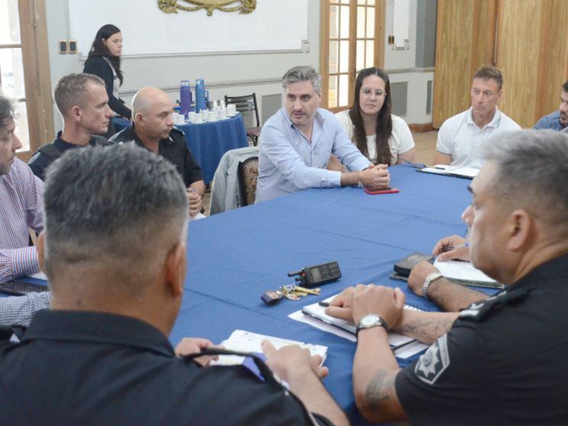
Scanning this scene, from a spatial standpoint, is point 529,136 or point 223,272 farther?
point 223,272

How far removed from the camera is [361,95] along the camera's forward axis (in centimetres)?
386

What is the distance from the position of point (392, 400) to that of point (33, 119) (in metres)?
4.90

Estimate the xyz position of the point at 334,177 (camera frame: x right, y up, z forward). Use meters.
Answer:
(0.25, 0.18, 3.23)

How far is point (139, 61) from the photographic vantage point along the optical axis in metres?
5.98

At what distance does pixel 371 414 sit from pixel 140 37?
17.3 feet

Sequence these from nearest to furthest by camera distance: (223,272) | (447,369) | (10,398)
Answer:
1. (10,398)
2. (447,369)
3. (223,272)

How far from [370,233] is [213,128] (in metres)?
2.95

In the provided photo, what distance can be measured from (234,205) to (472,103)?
166 cm

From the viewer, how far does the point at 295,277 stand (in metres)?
1.97

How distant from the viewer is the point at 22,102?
5.38 m

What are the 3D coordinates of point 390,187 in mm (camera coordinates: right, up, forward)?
(533, 128, 3238)

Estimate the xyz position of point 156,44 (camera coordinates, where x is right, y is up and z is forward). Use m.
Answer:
(-1.19, 1.57, 6.10)

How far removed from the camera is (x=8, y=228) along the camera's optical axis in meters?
2.38

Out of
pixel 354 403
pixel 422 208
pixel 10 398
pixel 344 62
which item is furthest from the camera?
pixel 344 62

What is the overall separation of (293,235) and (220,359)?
1056 mm

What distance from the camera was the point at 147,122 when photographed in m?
3.20

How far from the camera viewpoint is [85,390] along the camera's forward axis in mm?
806

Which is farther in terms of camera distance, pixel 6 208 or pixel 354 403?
pixel 6 208

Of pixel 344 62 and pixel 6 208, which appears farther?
pixel 344 62

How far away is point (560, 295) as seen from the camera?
1.13 meters

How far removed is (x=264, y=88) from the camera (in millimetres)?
7112

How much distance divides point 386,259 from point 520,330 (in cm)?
108
